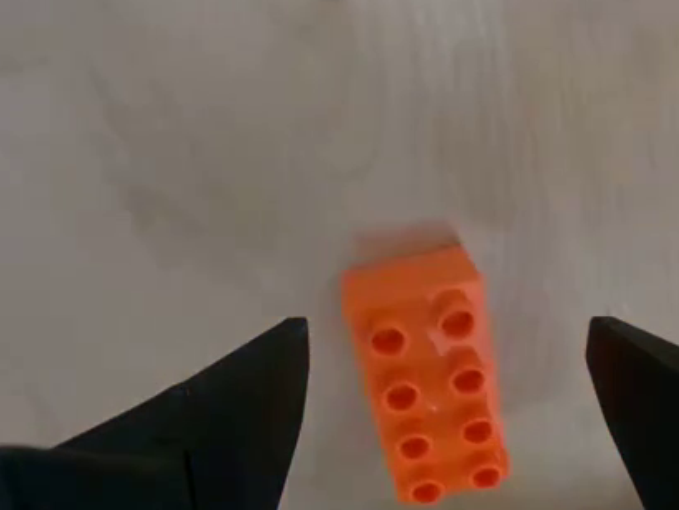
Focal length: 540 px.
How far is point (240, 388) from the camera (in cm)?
7.3
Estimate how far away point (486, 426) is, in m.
0.133
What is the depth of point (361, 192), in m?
0.125
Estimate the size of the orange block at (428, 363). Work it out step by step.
Real size ≈ 6.2 cm
Endpoints: (404, 259), (458, 491)
Apparent size = √((458 − 404)² + (491 − 259)²) = 238 px
